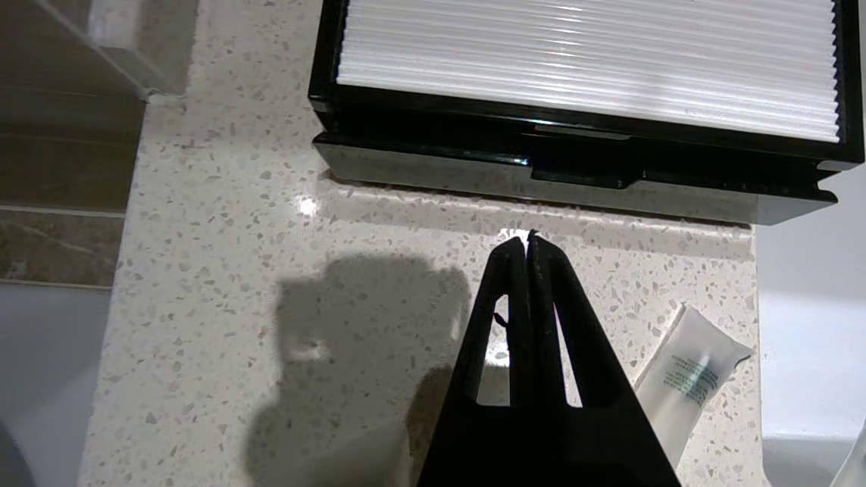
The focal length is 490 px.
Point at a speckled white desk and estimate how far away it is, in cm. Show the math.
Position in the image: (226, 251)
Edges: (121, 255), (756, 275)
Size in pixels = √((756 − 121)² + (275 − 255)²) = 635 px
Real size ≈ 30.6 cm
Depth = focal length × real size / size in pixels = 490 × 30.6 / 635 = 23.6 cm
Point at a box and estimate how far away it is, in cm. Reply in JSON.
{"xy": [583, 163], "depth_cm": 19.9}
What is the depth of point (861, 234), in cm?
43.2
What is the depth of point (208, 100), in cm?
24.5
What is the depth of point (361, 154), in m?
0.195
